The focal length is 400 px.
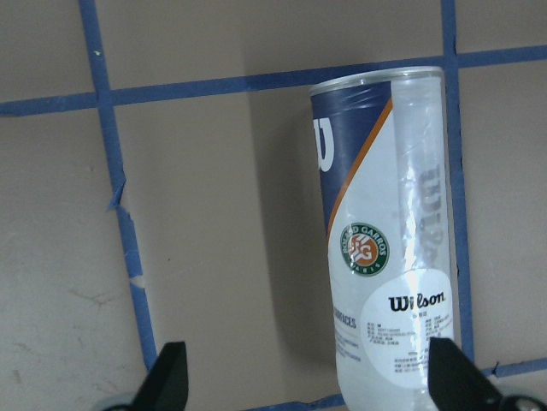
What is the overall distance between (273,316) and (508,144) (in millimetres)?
210

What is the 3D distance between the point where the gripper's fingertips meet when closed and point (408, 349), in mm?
89

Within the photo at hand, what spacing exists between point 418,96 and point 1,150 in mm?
256

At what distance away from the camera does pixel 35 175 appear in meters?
0.257

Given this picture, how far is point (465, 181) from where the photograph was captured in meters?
0.286

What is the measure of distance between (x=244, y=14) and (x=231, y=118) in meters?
0.067

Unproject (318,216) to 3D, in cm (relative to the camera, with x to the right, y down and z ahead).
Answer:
(2.8, 0.9, 27.9)

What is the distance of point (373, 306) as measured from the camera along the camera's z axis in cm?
22.0

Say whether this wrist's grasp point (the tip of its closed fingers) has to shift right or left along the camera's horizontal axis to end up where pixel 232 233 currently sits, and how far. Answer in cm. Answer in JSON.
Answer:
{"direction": "left", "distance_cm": 4.3}

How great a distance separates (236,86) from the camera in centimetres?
26.1

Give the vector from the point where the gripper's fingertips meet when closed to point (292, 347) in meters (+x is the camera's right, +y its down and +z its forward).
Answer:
(0.000, 0.046, 0.132)

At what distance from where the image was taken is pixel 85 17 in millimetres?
247

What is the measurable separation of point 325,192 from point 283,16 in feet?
0.396

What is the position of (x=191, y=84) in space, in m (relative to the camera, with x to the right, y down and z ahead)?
(-0.057, -0.077, 0.259)

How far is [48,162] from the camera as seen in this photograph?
0.257 m

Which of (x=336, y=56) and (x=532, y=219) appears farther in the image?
(x=532, y=219)

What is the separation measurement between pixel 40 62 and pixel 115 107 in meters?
0.053

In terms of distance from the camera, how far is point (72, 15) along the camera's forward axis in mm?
246

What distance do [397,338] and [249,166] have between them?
0.141 meters

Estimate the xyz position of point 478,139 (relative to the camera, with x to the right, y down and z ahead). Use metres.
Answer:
(0.143, -0.045, 0.282)

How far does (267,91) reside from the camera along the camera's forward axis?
26.4cm

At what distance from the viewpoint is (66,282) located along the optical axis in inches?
10.60

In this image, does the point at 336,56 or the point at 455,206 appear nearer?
the point at 336,56

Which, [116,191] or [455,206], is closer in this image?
[116,191]

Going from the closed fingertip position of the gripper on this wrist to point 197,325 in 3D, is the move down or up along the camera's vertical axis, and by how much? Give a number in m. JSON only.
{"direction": "down", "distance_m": 0.028}
